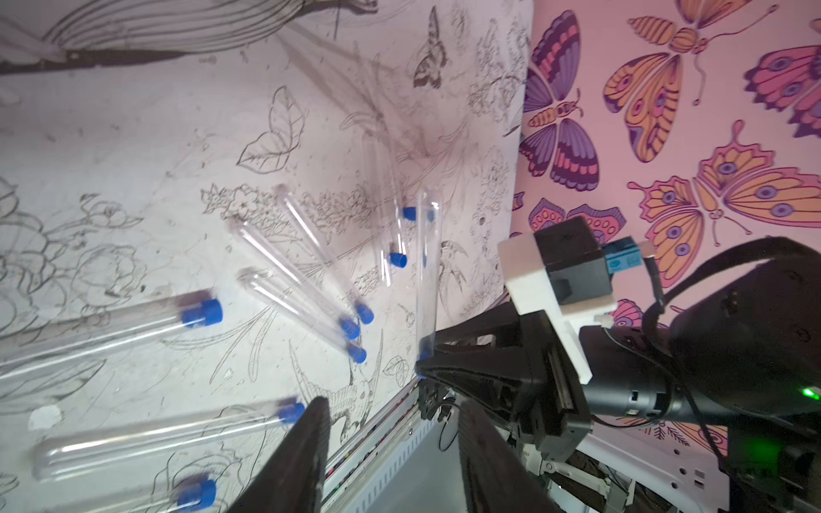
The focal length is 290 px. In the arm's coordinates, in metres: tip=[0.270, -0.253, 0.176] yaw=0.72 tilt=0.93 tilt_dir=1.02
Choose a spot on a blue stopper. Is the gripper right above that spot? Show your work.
Blue stopper: at (366, 314)
Going straight down, the gripper lands at: (208, 297)
Gap right in the image ~ 0.144 m
Gap up in the image ~ -0.063 m
Image right, in the arm's axes = (cos(yaw), sin(yaw)) = (cos(0.72), sin(0.72)) = (0.752, 0.659)
Image up, in the arm's axes = (-sin(yaw), cos(yaw)) = (-0.659, 0.752)
Move = gap right * image right + gap up * image up = 0.144 * (0.752, 0.659) + (-0.063) * (-0.659, 0.752) = (0.150, 0.048) m
New position = tip + move = (0.270, -0.253) + (0.150, 0.048) = (0.420, -0.205) m
Distance to move = sqrt(0.150**2 + 0.048**2) = 0.157 m
Lined up (within 0.02 m)? 0.157 >= 0.02, so no
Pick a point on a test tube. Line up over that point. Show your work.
Test tube: at (246, 232)
Going straight down, the gripper lands at: (208, 297)
Gap right in the image ~ 0.032 m
Gap up in the image ~ 0.036 m
Image right, in the arm's axes = (cos(yaw), sin(yaw)) = (cos(0.72), sin(0.72)) = (0.752, 0.659)
Image up, in the arm's axes = (-sin(yaw), cos(yaw)) = (-0.659, 0.752)
Move = gap right * image right + gap up * image up = 0.032 * (0.752, 0.659) + 0.036 * (-0.659, 0.752) = (0.000, 0.048) m
New position = tip + move = (0.270, -0.253) + (0.000, 0.048) = (0.270, -0.205) m
Distance to move = sqrt(0.000**2 + 0.048**2) = 0.048 m
Already lined up (within 0.02 m)? 0.048 >= 0.02, so no
